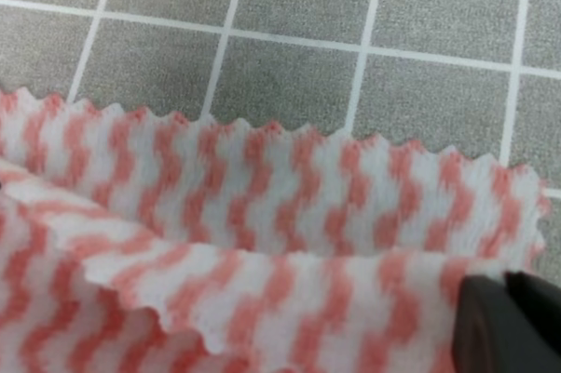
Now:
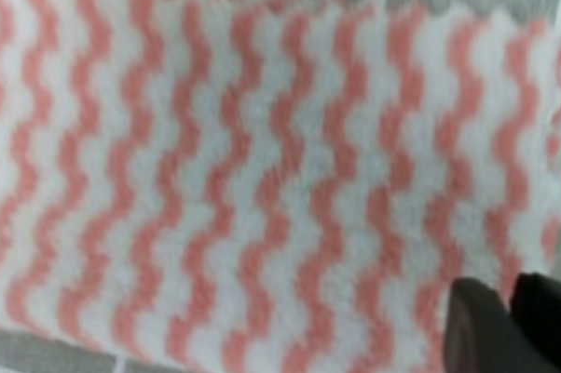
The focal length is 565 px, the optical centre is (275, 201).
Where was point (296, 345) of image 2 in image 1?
out of view
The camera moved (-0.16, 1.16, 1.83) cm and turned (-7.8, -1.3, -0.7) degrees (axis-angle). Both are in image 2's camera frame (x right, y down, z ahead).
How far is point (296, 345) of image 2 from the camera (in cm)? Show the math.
Match in image 1: out of view, so can't triangulate
Depth: about 15.2 cm
